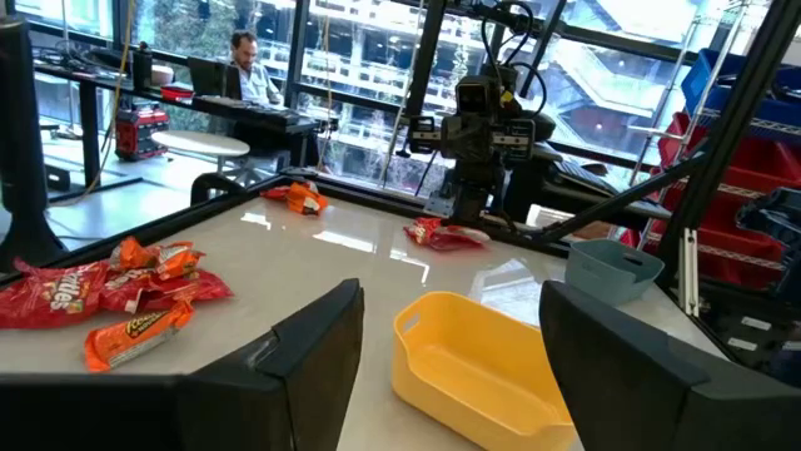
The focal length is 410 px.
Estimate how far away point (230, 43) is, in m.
3.115
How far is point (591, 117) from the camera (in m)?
3.074
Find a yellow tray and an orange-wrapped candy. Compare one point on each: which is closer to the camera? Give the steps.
Yellow tray: at (471, 368), depth ≈ 37.4 cm
Orange-wrapped candy: at (115, 343), depth ≈ 29.6 cm
Depths: 29.6 < 37.4
Closer: orange-wrapped candy
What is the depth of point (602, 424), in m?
0.076
